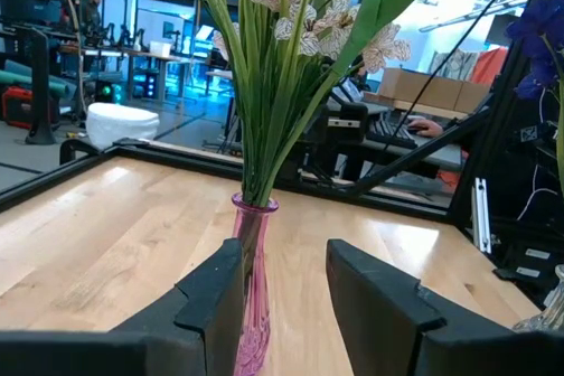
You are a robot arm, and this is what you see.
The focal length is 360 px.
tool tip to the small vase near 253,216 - 77 mm
